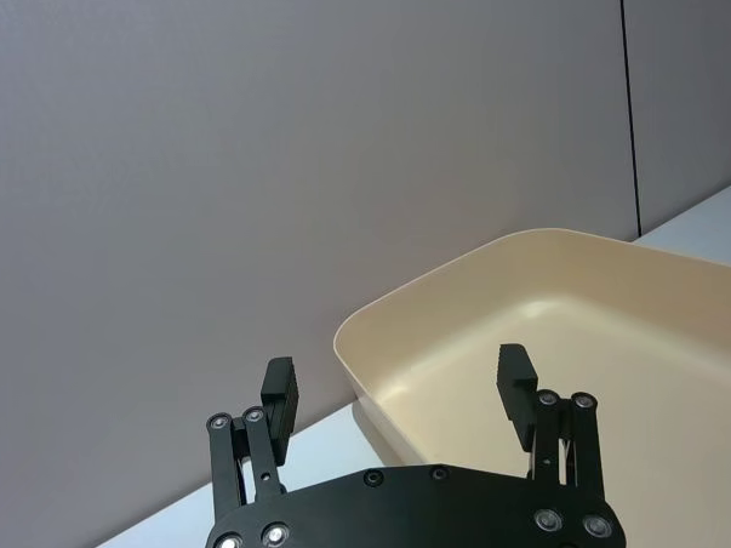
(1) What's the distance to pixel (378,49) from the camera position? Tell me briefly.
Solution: Roughly 35.4 cm.
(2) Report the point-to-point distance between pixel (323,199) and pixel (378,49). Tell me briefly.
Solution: 12.0 cm
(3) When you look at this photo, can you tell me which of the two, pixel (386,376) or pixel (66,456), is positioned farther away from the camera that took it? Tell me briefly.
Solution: Looks like pixel (386,376).
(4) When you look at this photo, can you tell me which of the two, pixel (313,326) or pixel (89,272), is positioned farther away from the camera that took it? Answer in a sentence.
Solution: Pixel (313,326) is more distant.
